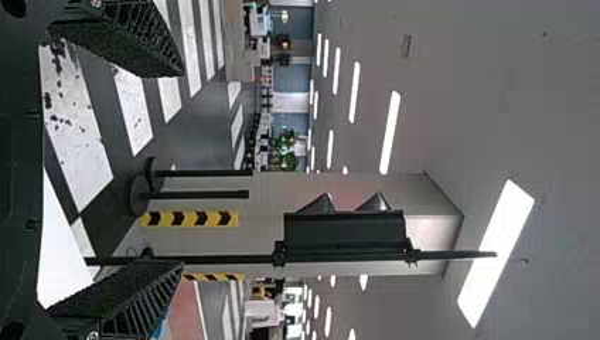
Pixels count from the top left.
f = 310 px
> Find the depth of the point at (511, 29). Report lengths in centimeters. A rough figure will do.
It's about 206 cm away.
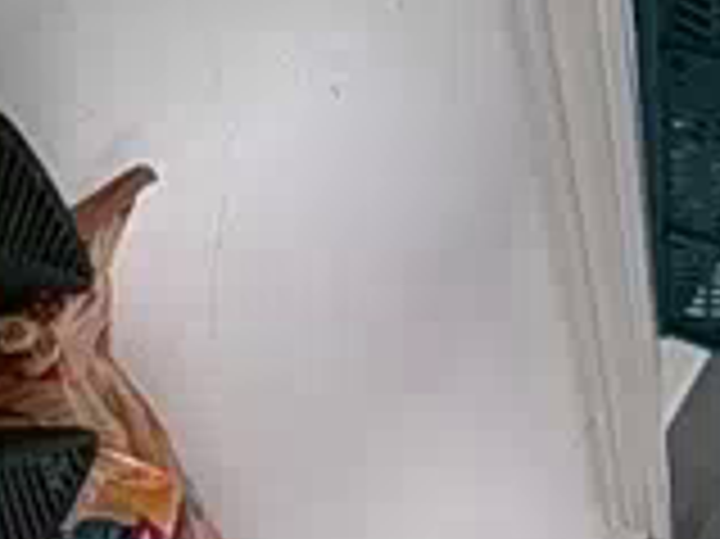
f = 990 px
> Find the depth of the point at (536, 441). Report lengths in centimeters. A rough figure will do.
It's about 53 cm away.
